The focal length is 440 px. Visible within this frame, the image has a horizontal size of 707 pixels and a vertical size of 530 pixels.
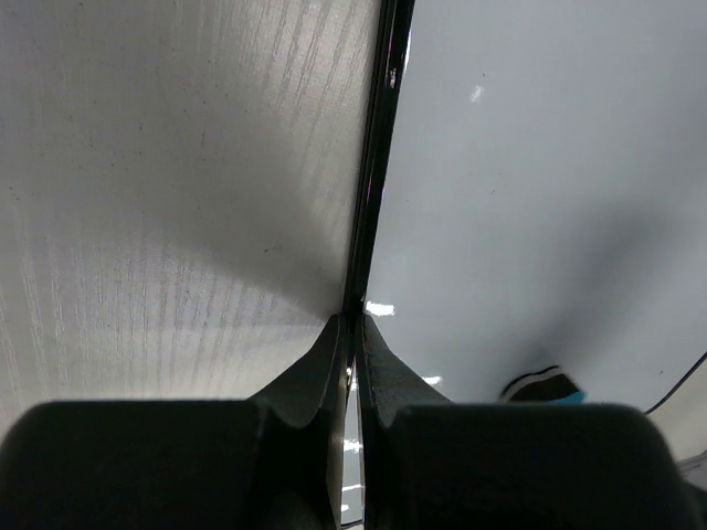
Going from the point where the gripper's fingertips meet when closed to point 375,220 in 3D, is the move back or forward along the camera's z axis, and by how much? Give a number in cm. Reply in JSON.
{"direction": "back", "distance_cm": 2.3}

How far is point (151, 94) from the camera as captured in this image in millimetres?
88

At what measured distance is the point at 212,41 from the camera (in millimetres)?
86

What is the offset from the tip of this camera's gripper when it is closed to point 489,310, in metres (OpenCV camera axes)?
(0.057, -0.001, 0.029)

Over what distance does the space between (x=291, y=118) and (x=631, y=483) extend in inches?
3.64

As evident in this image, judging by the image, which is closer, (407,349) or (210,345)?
(210,345)

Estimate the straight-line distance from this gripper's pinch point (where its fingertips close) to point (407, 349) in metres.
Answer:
0.036

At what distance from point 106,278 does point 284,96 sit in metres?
0.064

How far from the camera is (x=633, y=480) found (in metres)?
0.030

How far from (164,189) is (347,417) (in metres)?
0.066

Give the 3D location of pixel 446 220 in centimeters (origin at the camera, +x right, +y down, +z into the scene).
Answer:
(2.8, -1.6, 13.7)

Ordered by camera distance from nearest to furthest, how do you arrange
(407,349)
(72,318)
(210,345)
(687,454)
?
(72,318) → (210,345) → (407,349) → (687,454)

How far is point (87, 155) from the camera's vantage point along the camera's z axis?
0.297ft

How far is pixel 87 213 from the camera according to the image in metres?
0.098

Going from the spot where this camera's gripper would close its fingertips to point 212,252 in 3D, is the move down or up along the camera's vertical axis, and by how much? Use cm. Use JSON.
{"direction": "up", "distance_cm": 2.2}

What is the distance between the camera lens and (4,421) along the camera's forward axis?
12.7 centimetres

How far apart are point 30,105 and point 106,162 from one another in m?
0.016

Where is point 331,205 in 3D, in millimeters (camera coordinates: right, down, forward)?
(-7, -18, 119)

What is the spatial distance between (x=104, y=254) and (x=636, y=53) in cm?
15.7

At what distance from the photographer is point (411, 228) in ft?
0.437

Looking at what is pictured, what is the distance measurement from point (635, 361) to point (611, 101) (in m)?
0.208

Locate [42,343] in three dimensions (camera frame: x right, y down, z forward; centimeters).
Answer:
(-8.4, 1.9, 11.5)

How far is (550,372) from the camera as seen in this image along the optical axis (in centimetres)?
23.6

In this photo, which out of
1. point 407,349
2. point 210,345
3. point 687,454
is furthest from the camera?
point 687,454

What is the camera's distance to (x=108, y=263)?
107mm

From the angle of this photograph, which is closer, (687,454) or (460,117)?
(460,117)

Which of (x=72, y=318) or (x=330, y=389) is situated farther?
(x=72, y=318)
